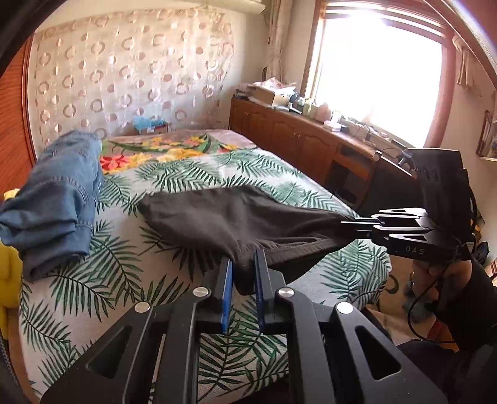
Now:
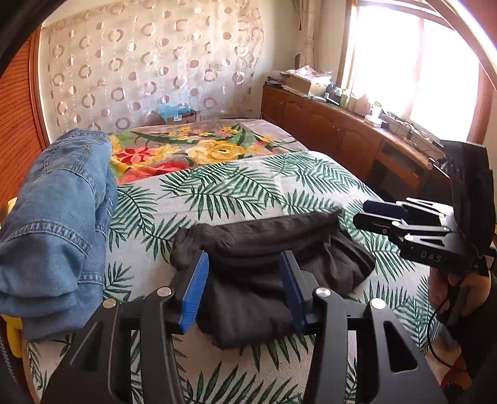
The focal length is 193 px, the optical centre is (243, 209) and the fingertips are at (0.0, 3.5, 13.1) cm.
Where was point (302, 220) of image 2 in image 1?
[231, 189]
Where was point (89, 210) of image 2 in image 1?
[91, 176]
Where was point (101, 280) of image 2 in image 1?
[91, 226]
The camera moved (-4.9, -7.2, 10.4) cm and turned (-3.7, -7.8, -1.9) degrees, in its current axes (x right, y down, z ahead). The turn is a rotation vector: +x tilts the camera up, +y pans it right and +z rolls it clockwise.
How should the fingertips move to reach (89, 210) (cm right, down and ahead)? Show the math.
Match in image 1: (91, 176)
Lens distortion: too large to triangulate
Depth by eye ~ 14.3 cm
Right of the camera ~ -14.8 cm
Down from the camera ~ 0.1 cm
Offset = (right, down, depth) - fingertips = (-14.8, 0.1, 14.3) - (0.0, 3.5, 13.1) = (-14.8, -3.4, 1.2) cm
Would closing now pinch that exact spot? no
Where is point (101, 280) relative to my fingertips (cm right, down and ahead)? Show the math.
Match in image 1: (91, 226)
Lens distortion: too large to triangulate
Depth by eye ~ 15.5 cm
Right of the camera ~ -15.2 cm
Down from the camera ~ 7.6 cm
Offset = (right, down, depth) - fingertips = (-15.2, 7.6, 15.5) - (0.0, 3.5, 13.1) = (-15.2, 4.1, 2.4) cm
Would closing now pinch that exact spot? no
